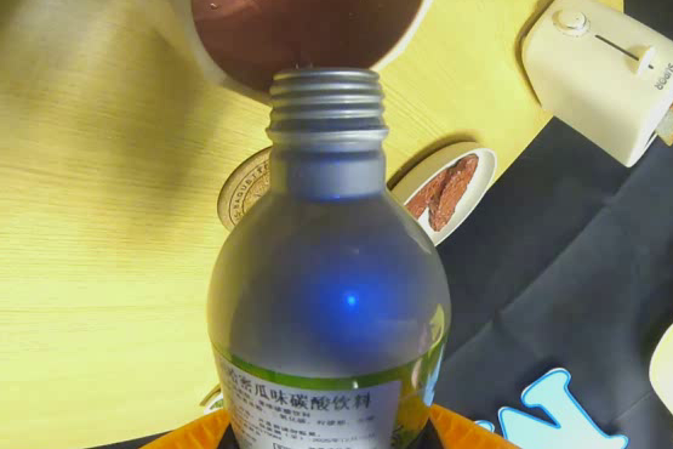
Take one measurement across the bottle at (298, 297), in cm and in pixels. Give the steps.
Real span: about 5.8 cm
Edge pixels: (212, 278), (446, 330)
Apparent span = sqrt((446 - 212)^2 + (330 - 278)^2) = 240 px
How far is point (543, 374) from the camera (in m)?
0.611
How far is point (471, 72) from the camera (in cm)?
34.0
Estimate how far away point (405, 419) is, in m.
0.097
